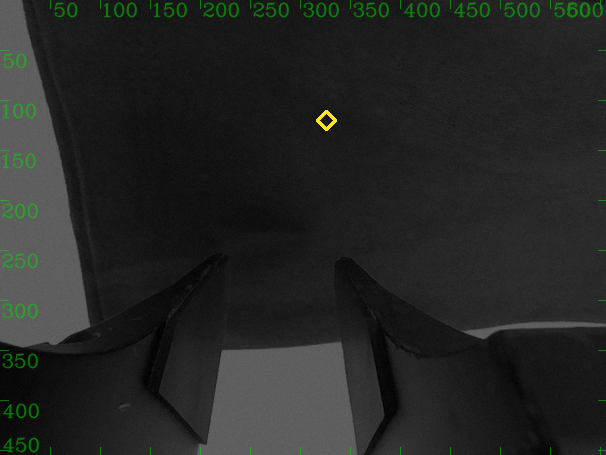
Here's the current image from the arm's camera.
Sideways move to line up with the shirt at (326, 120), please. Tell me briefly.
About 1.6 centimetres right.
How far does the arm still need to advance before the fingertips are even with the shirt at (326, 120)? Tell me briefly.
2.9 centimetres ahead.
